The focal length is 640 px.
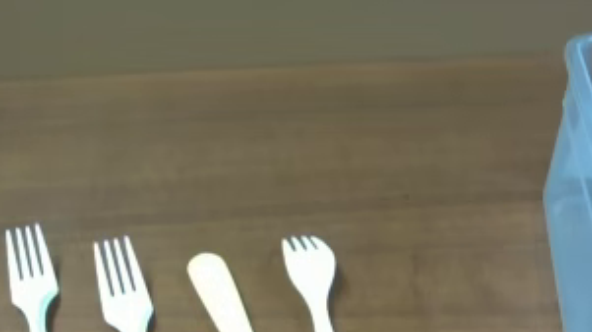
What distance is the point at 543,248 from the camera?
0.392 metres

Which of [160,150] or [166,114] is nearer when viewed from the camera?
[160,150]

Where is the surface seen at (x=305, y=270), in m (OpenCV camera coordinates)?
(0.005, 0.059, 0.363)

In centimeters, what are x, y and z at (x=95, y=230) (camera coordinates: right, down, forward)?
(-13.0, 4.1, 39.7)

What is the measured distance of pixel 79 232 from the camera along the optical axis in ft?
1.295

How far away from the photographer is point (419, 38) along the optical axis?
62.2 cm

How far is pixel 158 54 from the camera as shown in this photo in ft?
1.985

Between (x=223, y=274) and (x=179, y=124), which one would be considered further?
(x=179, y=124)

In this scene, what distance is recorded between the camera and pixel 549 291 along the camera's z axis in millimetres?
360

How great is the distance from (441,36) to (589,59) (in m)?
0.240

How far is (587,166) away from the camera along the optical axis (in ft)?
1.016

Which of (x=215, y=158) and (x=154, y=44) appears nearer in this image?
(x=215, y=158)

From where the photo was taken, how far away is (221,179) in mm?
450

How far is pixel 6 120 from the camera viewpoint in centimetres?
52.9

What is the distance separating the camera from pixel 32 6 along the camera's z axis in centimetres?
57.0

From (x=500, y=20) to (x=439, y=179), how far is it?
230mm

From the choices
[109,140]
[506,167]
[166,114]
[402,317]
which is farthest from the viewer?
[166,114]

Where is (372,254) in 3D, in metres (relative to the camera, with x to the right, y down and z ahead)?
(0.044, 0.053, 0.384)

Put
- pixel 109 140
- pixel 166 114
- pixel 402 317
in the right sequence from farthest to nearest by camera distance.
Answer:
pixel 166 114, pixel 109 140, pixel 402 317

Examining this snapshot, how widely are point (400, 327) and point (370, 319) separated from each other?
1.5cm

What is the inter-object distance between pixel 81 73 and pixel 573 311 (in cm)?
47.2

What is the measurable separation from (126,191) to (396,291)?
0.197 m

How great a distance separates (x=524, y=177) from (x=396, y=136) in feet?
0.313
